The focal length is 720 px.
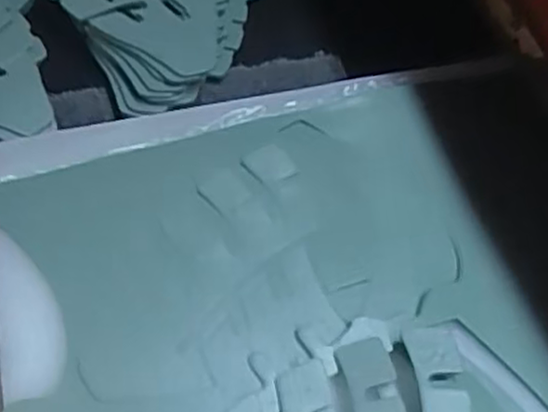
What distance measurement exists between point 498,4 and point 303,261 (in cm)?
15.8

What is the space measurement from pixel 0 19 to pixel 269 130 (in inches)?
7.75

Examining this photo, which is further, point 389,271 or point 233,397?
point 389,271

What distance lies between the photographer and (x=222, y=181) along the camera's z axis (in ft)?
1.24

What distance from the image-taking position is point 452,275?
367 mm

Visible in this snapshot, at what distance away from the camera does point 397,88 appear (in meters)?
0.43

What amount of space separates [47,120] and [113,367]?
16.9cm

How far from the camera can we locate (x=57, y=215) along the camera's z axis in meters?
0.36

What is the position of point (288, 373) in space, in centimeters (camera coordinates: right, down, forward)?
(0.6, 7.5, 32.5)

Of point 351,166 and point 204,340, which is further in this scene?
point 351,166

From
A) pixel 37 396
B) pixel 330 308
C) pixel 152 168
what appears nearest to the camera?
pixel 37 396

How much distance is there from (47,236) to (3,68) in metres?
0.13

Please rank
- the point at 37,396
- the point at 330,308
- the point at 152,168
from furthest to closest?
the point at 152,168 > the point at 330,308 > the point at 37,396

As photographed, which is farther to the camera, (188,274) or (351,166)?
(351,166)

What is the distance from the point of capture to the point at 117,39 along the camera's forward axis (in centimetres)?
44.3

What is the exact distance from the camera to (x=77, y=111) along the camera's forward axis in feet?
1.48

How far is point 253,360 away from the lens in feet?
1.08

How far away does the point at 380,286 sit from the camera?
0.36 m

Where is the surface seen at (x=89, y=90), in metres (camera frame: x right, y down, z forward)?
(-0.116, -0.073, 0.448)

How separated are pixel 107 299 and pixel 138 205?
0.06m

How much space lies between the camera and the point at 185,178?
37.7cm

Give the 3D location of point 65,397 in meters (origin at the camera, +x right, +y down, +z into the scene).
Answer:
(-0.093, 0.085, 0.310)

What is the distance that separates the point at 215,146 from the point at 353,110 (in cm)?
8.1
